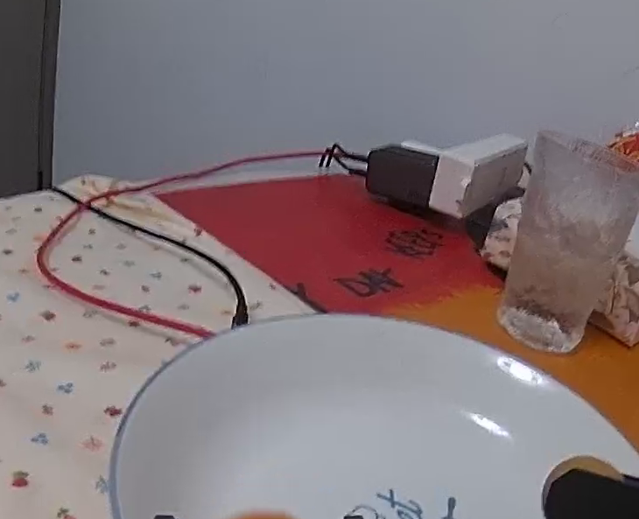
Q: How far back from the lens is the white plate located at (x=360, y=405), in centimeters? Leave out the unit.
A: 27.9
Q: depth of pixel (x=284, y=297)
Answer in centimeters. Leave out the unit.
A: 37.9
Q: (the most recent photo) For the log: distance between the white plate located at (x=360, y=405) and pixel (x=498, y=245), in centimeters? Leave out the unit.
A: 26.1
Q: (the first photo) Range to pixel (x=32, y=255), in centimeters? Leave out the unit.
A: 38.2
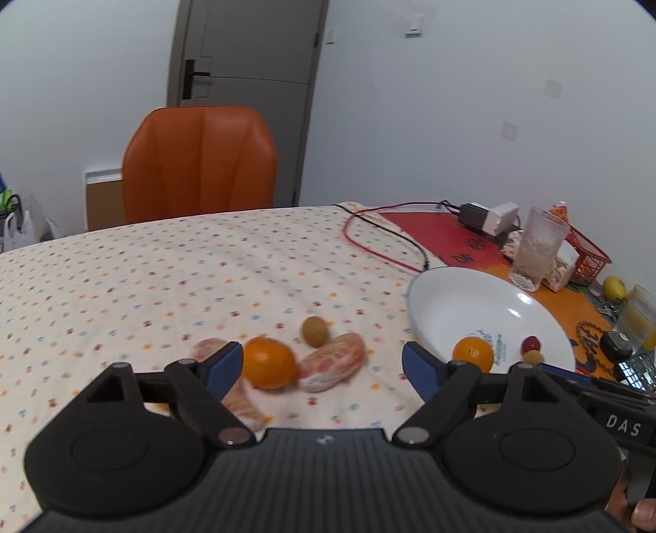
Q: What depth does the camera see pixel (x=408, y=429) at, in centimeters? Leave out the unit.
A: 6.3
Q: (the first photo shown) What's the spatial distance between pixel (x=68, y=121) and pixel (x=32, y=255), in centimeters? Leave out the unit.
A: 151.4
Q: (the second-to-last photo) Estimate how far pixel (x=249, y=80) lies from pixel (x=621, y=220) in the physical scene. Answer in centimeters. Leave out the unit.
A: 91.0
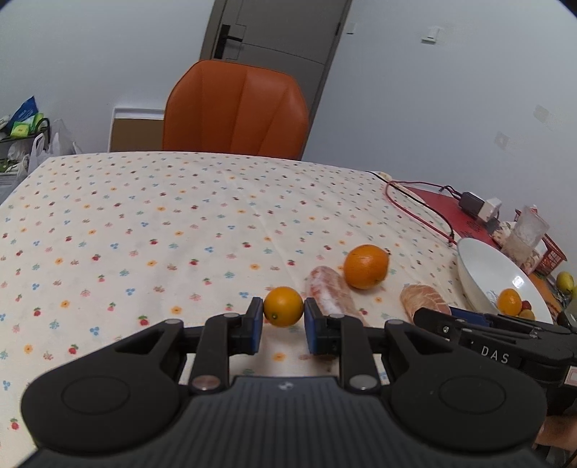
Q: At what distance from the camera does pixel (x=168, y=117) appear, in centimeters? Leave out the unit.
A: 71.9
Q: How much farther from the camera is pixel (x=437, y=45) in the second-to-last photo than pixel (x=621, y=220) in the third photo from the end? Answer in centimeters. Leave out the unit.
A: 48.9
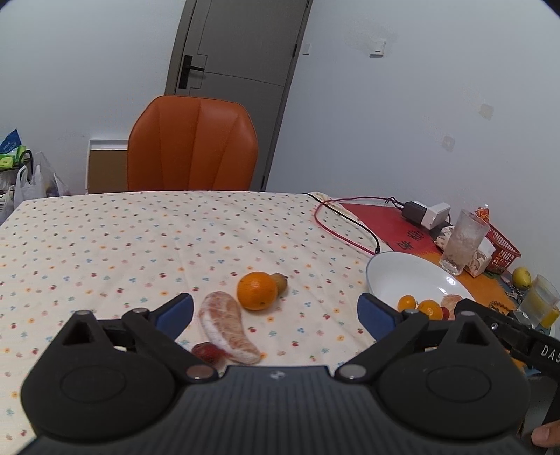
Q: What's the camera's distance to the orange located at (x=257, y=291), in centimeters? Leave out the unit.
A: 26.2
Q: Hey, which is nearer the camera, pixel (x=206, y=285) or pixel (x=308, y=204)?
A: pixel (x=206, y=285)
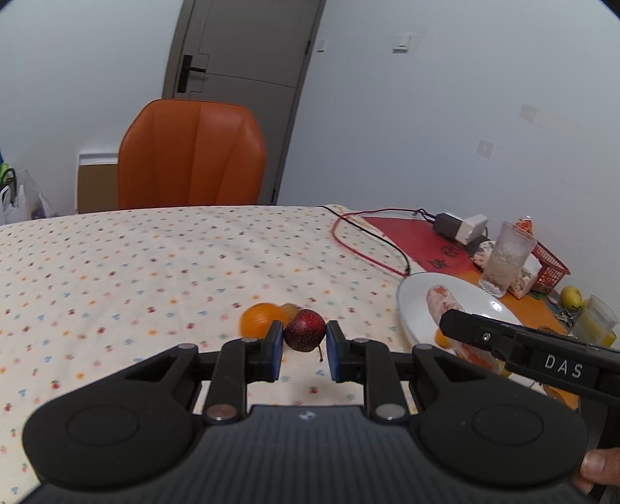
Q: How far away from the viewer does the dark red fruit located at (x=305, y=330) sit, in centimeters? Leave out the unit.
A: 14.6
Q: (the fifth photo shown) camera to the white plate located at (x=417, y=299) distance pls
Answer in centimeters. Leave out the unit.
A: 34.1
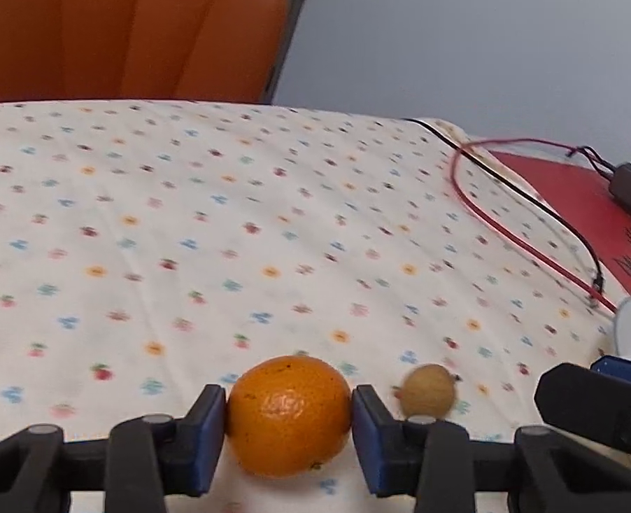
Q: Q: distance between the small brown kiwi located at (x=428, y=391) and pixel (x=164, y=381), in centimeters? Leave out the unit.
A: 11.0
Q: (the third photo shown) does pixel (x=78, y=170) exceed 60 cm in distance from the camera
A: No
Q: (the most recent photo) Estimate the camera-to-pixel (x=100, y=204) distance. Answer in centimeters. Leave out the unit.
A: 26.9
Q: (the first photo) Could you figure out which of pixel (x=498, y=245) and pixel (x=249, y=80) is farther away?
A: pixel (x=249, y=80)
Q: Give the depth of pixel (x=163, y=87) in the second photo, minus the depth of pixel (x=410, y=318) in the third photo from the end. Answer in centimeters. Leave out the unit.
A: 119.8
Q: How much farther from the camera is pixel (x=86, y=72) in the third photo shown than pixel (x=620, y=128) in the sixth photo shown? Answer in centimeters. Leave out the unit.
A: 22.0
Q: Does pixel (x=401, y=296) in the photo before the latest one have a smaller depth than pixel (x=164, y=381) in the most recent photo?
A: No
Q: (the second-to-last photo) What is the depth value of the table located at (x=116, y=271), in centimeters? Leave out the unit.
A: 28.2
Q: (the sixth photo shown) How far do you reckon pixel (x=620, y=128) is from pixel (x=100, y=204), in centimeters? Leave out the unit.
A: 92.6
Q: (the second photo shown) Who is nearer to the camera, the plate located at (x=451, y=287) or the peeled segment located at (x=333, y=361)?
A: peeled segment
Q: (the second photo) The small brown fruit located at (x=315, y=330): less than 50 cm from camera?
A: Yes
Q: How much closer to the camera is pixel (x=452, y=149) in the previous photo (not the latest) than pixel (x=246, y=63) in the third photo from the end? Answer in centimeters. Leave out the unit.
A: 66.4
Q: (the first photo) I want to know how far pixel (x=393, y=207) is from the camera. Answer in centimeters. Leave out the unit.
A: 60.0
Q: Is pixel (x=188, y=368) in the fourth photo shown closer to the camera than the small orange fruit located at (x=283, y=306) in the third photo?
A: Yes
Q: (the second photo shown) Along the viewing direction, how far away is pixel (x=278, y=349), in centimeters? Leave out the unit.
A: 21.8
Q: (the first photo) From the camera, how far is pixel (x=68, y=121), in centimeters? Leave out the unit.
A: 174.3
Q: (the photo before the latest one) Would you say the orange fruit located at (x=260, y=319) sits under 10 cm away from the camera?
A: No
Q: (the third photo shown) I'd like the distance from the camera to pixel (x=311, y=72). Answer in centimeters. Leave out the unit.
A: 161.9
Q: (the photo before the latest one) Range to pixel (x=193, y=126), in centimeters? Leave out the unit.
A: 83.3
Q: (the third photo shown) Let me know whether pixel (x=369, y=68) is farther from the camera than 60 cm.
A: Yes
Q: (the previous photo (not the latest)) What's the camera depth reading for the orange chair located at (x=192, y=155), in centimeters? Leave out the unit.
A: 86.5
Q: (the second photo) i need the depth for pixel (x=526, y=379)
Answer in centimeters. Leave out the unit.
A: 8.1
